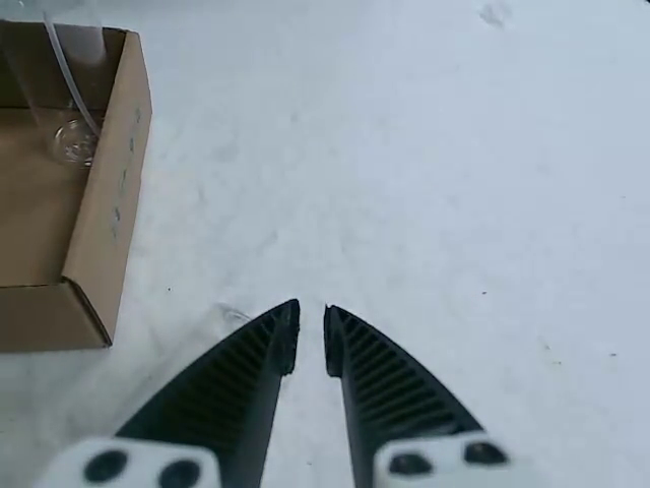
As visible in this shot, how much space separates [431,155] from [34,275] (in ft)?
0.701

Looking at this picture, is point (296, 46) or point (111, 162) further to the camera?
point (296, 46)

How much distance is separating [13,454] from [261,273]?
0.116 m

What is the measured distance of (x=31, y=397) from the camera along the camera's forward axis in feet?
0.582

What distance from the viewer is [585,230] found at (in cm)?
25.7

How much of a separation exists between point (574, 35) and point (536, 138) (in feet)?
0.443

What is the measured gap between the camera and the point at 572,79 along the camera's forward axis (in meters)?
0.330

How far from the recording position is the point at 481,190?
0.263m

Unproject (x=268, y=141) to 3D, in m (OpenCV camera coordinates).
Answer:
(-0.038, -0.059, 0.263)

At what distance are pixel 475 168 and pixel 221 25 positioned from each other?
196mm

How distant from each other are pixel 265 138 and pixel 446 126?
0.113m

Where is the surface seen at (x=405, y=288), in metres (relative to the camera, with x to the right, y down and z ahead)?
(0.034, 0.021, 0.224)

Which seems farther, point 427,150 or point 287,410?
point 427,150

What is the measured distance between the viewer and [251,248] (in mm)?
225

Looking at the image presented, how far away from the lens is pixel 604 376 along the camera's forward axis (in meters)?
0.216

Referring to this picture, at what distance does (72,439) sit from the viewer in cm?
17.2

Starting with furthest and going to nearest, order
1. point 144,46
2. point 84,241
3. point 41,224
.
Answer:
point 144,46, point 41,224, point 84,241

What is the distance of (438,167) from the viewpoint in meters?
0.269

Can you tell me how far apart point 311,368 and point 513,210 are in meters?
0.145

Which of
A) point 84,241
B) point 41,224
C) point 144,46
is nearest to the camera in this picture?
point 84,241

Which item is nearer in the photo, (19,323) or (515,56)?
(19,323)

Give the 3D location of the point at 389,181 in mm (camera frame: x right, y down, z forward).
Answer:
(31, -36, 259)

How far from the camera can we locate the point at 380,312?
8.50 inches
